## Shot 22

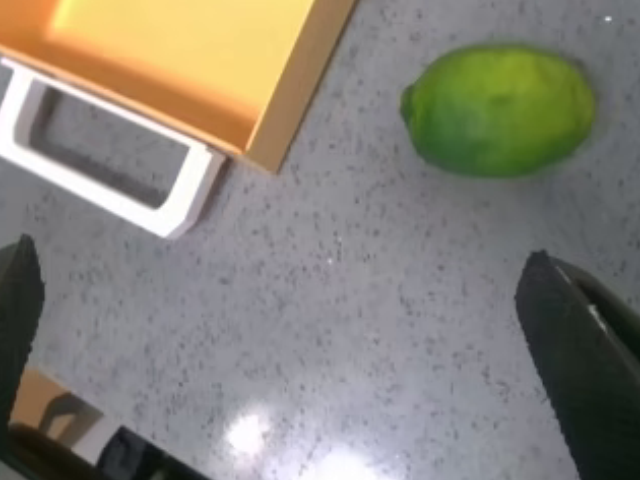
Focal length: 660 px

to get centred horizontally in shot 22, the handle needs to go right.
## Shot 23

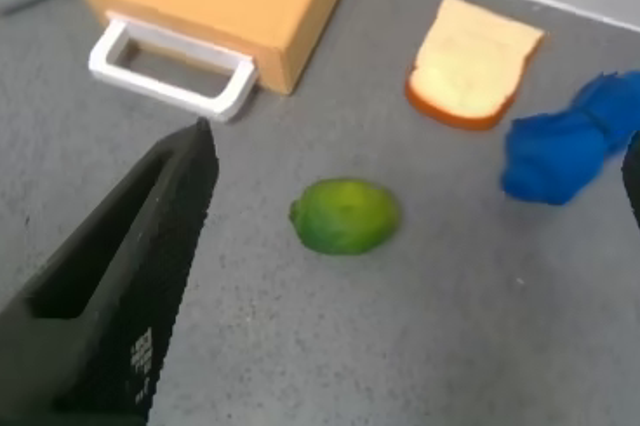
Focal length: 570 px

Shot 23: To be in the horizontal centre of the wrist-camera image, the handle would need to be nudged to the right.
